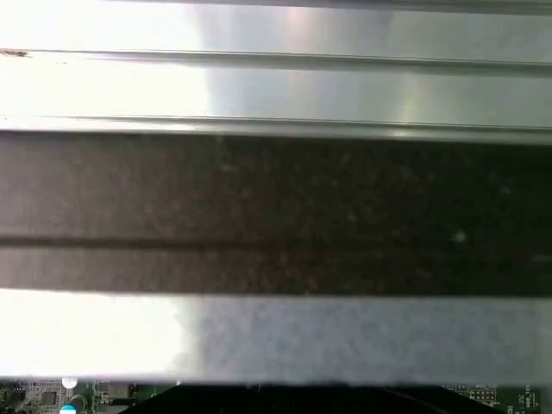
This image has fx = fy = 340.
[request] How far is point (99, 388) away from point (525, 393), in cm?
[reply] 22
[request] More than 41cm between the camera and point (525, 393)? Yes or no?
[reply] no
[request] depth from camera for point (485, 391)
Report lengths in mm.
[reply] 172
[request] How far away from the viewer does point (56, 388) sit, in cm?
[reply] 17
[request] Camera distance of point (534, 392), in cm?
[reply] 17
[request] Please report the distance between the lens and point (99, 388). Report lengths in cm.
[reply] 17
